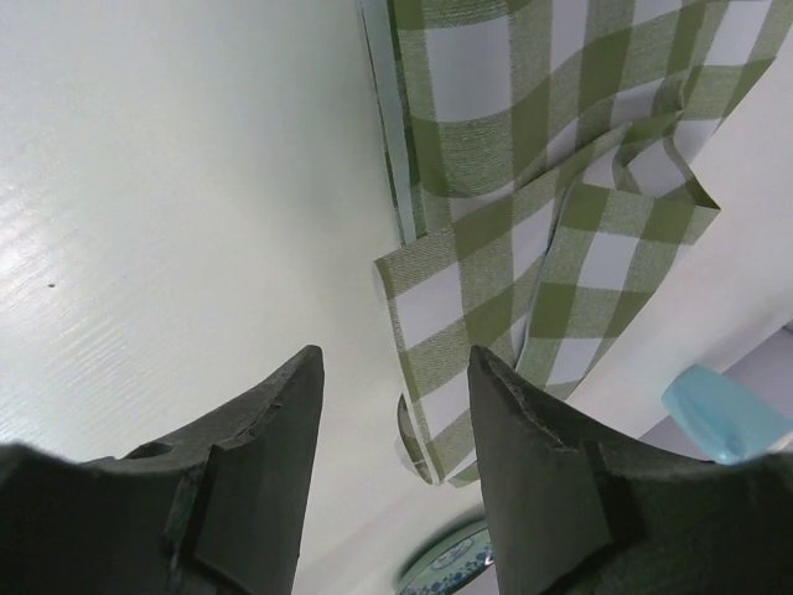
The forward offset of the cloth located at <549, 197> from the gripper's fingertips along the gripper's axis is 5.5 cm.
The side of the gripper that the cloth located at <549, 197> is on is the right.
